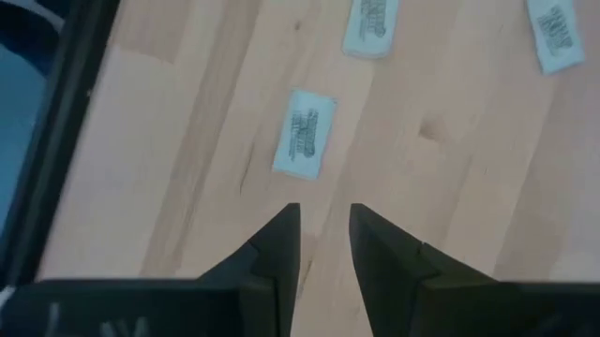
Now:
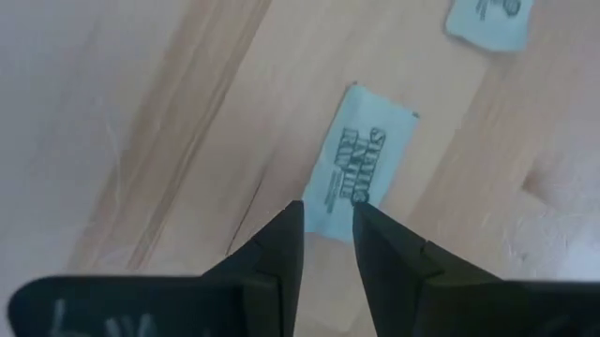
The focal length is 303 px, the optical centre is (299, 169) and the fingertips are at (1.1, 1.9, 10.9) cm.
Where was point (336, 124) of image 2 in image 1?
[288, 112]
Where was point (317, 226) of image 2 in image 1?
[286, 168]
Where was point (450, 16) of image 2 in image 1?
[344, 41]
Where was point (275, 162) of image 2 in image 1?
[258, 137]
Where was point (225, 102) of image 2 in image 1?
[228, 111]
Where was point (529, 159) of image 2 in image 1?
[417, 116]
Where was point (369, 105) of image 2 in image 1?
[305, 98]
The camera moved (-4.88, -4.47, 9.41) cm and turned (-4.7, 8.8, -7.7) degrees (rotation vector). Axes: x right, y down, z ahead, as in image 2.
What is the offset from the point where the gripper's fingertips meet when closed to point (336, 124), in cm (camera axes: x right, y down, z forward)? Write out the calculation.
Same point in image 1: (288, 112)
Lens distortion: small
With the camera's turn undone = (288, 112) rotated by (4.7, -8.8, 7.7) degrees = (250, 81)
Disparity in x = 250 - 336 = -86 px
Pixels from centre = 250 - 299 = -49 px
Depth = (focal length · move right - pixels from centre · move ahead) / disparity = (303 · (-4.88) - (-49) · 9.41) / (-86) = (-1478.64 - (-461.09)) / (-86) = -1017.55 / (-86) = 11.8 cm
Right of the camera = (x - centre x) · depth / focal length = (336 - 299) · 11.8 / 303 = 1.4 cm
Down from the camera = (y - centre y) · depth / focal length = (124 - 169) · 11.8 / 303 = -1.8 cm
Offset = (right, down, depth) - fingertips = (1.4, -1.8, 11.8) - (1.1, 1.9, 10.9) = (0.3, -3.7, 0.9) cm
Would closing now pinch that exact spot? no
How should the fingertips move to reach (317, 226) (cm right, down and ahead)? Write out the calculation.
Same point in image 1: (286, 168)
Lens distortion: small
With the camera's turn undone = (286, 168) rotated by (4.7, -8.8, 7.7) degrees = (241, 138)
Disparity in y = 138 - 226 = -88 px
Pixels from centre = 138 - 169 = -31 px
Depth = (focal length · move down - pixels from centre · move ahead) / disparity = (303 · (-4.47) - (-31) · 9.41) / (-88) = (-1354.41 - (-291.71)) / (-88) = -1062.7 / (-88) = 12.1 cm
Right of the camera = (x - centre x) · depth / focal length = (317 - 299) · 12.1 / 303 = 0.7 cm
Down from the camera = (y - centre y) · depth / focal length = (226 - 169) · 12.1 / 303 = 2.3 cm
Offset = (right, down, depth) - fingertips = (0.7, 2.3, 12.1) - (1.1, 1.9, 10.9) = (-0.4, 0.4, 1.2) cm
Would closing now pinch that exact spot? maybe
